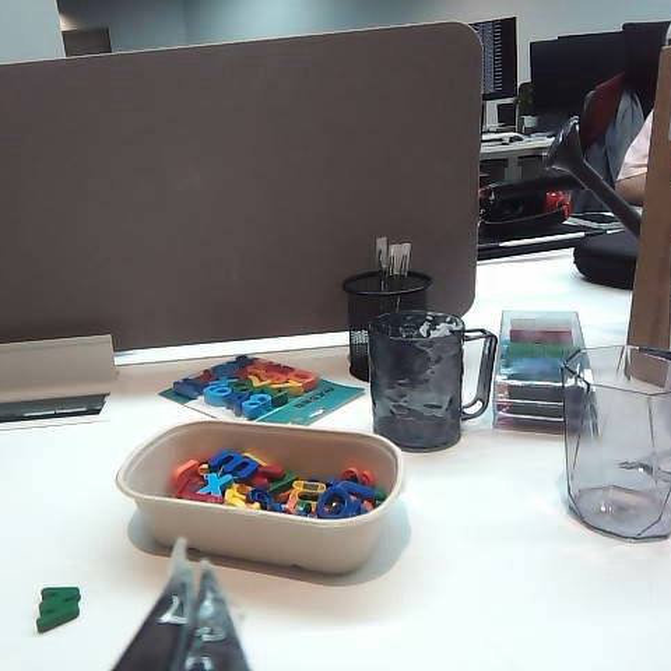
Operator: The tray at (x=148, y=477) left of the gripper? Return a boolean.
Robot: true
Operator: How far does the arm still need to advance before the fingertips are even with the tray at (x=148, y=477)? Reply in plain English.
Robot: Projected onto the approach axis, the distance from the fingertips to the tray at (x=148, y=477) comes to 268 millimetres.
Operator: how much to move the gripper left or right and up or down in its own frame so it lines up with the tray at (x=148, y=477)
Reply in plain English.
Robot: The sideways and vertical offset from the gripper's axis to the tray at (x=148, y=477) is 71 millimetres to the left and 242 millimetres down.
